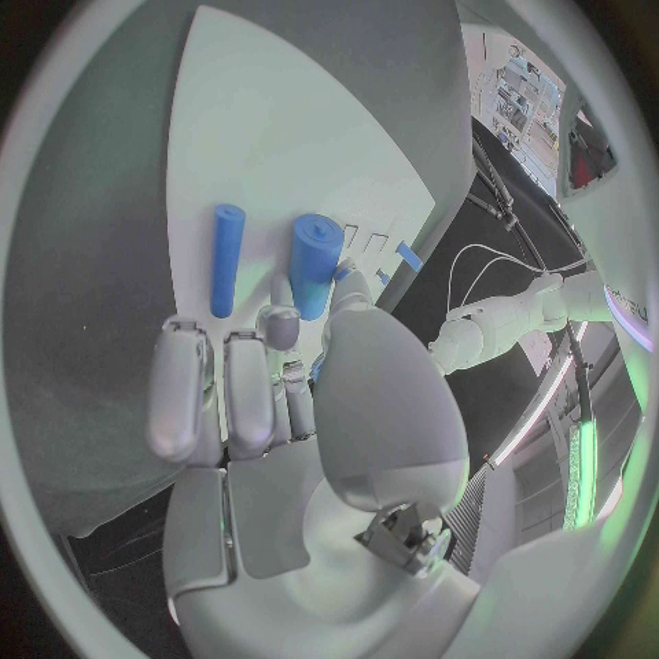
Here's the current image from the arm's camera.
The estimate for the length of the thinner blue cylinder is 4.9 centimeters.
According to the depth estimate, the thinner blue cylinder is 7.6 centimeters from the camera.
